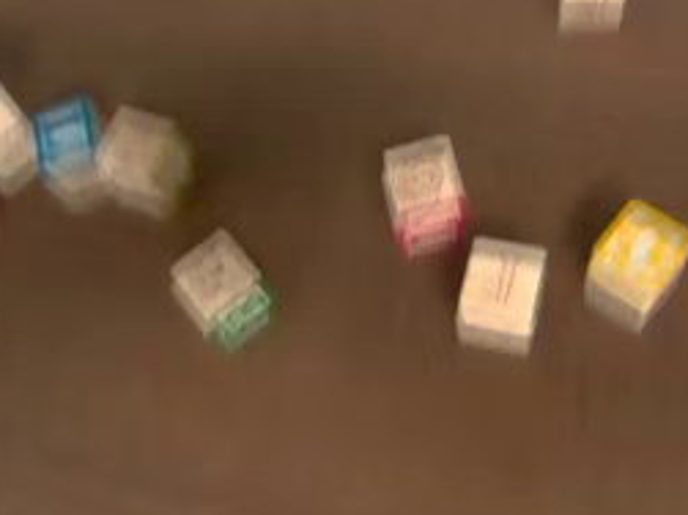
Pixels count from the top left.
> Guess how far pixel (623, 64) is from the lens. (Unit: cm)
42.2
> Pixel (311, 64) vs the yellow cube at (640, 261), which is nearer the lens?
yellow cube at (640, 261)
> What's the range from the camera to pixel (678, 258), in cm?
34.8
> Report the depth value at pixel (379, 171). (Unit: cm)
42.6
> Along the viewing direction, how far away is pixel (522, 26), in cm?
44.1
